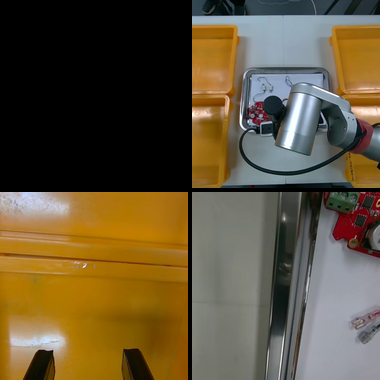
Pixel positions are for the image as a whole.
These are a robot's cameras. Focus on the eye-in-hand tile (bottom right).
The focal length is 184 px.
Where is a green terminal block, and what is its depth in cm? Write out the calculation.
Location: (342, 198)
Opposite edges: (329, 196), (356, 204)
Span in the image = √((356 - 329)² + (204 - 196)²) = 28 px
True span ≈ 1.5 cm
Depth = focal length × true span / span in the image = 184 × 1.5 / 28 = 9.9 cm
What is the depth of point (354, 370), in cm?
16.1
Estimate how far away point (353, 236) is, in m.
0.116
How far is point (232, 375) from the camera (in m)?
0.171
